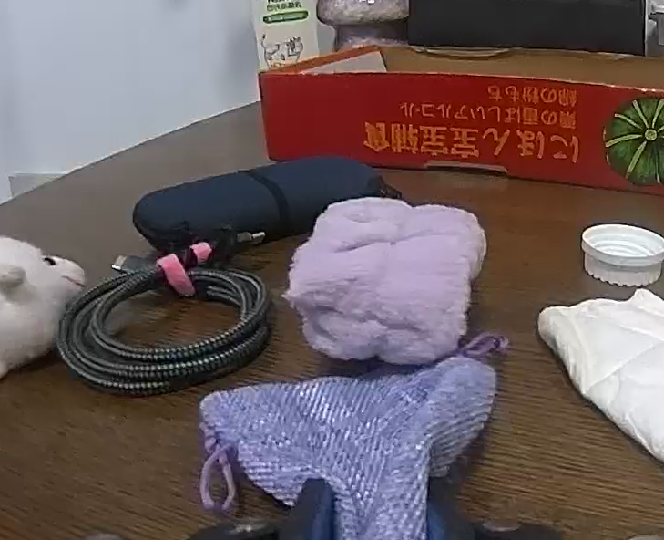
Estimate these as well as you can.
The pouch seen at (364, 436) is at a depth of 15.6 centimetres.
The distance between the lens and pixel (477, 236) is 21.6 centimetres.
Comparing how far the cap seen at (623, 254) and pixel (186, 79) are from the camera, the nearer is the cap seen at (623, 254).
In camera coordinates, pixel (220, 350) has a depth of 24.8 centimetres.
